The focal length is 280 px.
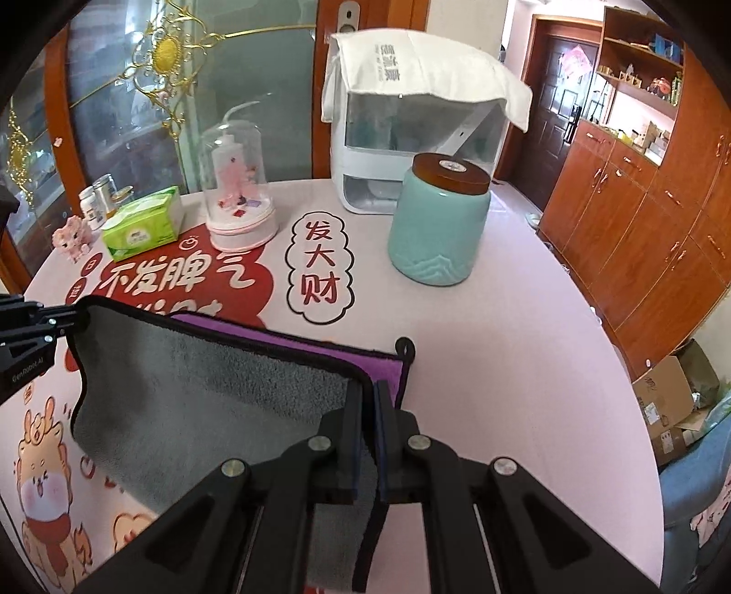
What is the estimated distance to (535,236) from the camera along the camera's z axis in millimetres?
446

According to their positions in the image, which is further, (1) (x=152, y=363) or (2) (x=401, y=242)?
(2) (x=401, y=242)

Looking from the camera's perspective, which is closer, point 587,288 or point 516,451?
point 516,451

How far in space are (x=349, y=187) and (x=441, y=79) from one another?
0.211 meters

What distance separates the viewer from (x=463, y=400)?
9.48 inches

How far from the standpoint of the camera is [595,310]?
131.5cm

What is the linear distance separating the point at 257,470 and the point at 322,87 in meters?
0.558

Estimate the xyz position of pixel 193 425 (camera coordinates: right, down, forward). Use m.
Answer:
(-0.112, 0.072, 0.144)

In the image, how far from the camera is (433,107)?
0.294 m

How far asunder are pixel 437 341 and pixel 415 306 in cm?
5.0

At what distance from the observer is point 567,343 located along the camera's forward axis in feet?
0.956

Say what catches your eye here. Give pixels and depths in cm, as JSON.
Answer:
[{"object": "pink printed tablecloth", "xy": [502, 365], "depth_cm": 26.7}, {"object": "teal jar", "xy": [436, 224], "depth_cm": 26.8}, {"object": "towel", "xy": [219, 402], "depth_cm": 14.7}]

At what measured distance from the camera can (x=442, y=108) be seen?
294 millimetres

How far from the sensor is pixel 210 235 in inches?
14.70

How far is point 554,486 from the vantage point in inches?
7.16

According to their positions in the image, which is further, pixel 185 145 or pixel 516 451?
pixel 185 145

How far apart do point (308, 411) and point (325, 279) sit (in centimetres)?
21.2

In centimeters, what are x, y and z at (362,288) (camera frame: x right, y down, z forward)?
(-0.4, -3.0, 32.1)
